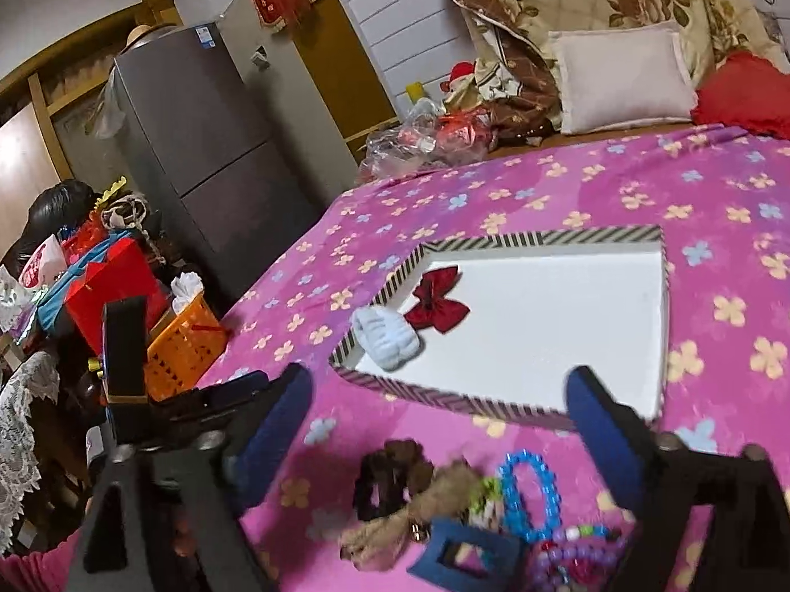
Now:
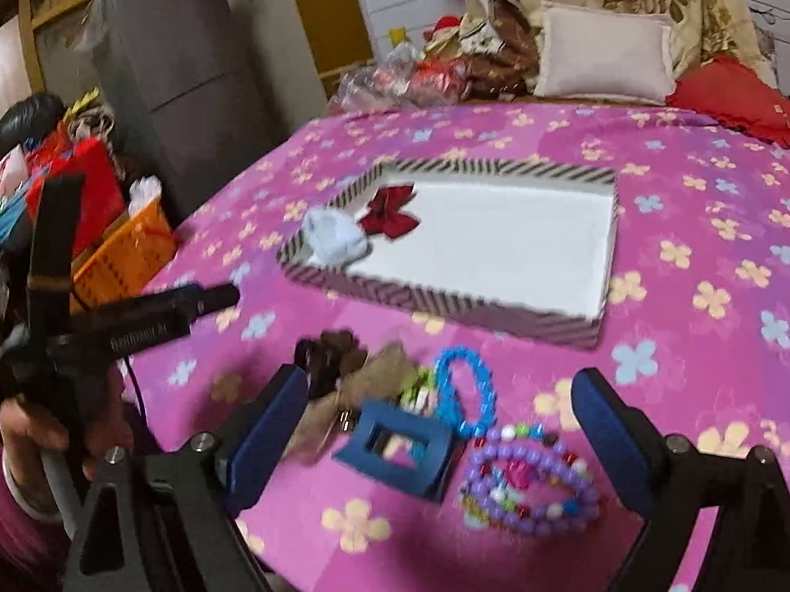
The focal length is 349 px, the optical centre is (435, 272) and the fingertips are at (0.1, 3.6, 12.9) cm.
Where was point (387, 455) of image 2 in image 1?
[459, 560]
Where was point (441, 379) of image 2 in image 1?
[506, 488]
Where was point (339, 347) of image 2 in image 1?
[404, 463]
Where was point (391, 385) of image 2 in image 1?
[458, 501]
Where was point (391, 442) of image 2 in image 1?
[462, 548]
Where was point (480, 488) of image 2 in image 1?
[547, 587]
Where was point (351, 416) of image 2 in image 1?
[421, 527]
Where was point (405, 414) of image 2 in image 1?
[473, 527]
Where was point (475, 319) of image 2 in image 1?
[536, 422]
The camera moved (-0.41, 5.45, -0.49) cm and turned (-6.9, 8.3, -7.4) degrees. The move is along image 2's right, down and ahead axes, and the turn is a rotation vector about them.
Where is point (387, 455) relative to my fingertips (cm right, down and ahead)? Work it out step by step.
Match in image 1: (459, 560)
Lens distortion: too large to triangulate
Estimated depth ≈ 20.7 cm
Right of the camera ≈ -3.2 cm
Down from the camera ≈ 12.2 cm
From the fingertips = (right, down, depth) − fingertips = (-3.2, 12.2, 20.7) − (0.1, 3.6, 12.9) = (-3.3, 8.6, 7.8) cm
Between the fingers? no
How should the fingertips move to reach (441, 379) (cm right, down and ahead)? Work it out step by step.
Match in image 1: (506, 488)
Lens distortion: too large to triangulate
Estimated depth ≈ 23.3 cm
Right of the camera ≈ 0.4 cm
Down from the camera ≈ 7.4 cm
From the fingertips = (right, down, depth) − fingertips = (0.4, 7.4, 23.3) − (0.1, 3.6, 12.9) = (0.3, 3.8, 10.4) cm
Between the fingers? no
